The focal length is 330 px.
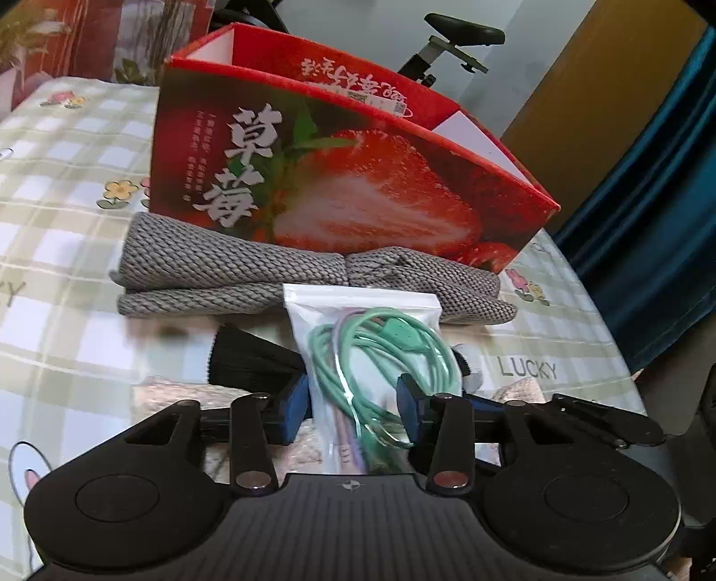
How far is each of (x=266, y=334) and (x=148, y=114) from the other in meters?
0.326

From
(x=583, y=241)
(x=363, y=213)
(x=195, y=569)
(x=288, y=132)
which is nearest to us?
(x=195, y=569)

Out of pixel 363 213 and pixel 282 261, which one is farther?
pixel 363 213

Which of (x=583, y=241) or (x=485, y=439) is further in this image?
(x=583, y=241)

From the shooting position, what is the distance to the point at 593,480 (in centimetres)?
5.0

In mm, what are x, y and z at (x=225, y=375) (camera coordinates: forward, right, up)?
(153, -62, -36)

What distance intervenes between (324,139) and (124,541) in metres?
0.195

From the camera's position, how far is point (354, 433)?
0.145 meters

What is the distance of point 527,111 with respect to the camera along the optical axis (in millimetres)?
647

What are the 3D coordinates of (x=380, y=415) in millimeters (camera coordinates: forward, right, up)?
(152, 13, -53)

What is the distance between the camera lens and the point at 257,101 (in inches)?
5.91

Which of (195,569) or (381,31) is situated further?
(381,31)

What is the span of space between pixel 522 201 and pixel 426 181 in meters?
0.086

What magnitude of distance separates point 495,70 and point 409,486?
4.254ft

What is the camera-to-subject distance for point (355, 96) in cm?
34.7

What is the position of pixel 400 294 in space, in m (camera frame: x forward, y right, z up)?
(0.207, 0.030, 0.005)

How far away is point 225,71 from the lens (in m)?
0.133

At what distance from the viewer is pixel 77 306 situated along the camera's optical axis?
0.154m

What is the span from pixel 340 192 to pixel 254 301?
88 millimetres

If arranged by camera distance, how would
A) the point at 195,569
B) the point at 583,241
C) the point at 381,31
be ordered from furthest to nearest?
the point at 381,31 > the point at 583,241 > the point at 195,569

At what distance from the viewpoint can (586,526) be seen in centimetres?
3.9

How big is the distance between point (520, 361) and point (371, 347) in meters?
0.198

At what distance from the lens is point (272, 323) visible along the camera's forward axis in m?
0.205
